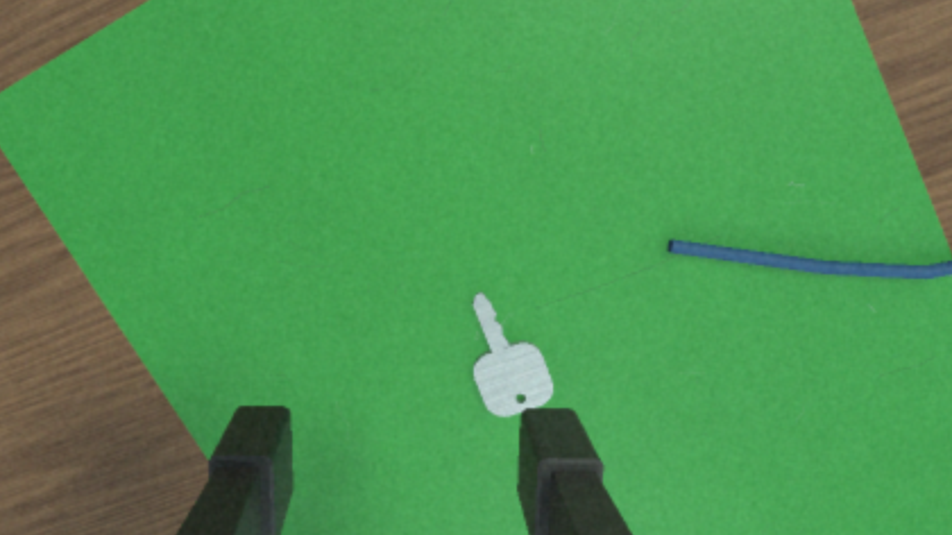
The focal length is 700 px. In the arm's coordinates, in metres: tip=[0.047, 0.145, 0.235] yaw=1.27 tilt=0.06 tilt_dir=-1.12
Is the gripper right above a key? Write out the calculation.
Key: pixel (508, 368)
Spot straight below the gripper: (422, 237)
Error right in the picture ~ 0.033 m
Error up in the picture ~ -0.048 m
Picture right, in the arm's axes = (cos(yaw), sin(yaw)) = (cos(1.27), sin(1.27)) = (0.296, 0.955)
Picture up, in the arm's axes = (-sin(yaw), cos(yaw)) = (-0.955, 0.296)
Move = error right * picture right + error up * picture up = 0.033 * (0.296, 0.955) + (-0.048) * (-0.955, 0.296) = (0.056, 0.017) m
Goal = tip + move = (0.047, 0.145) + (0.056, 0.017) = (0.103, 0.162) m
Distance to move = sqrt(0.056**2 + 0.017**2) = 0.059 m
Lined up (within 0.02 m)? 0.059 >= 0.02, so no
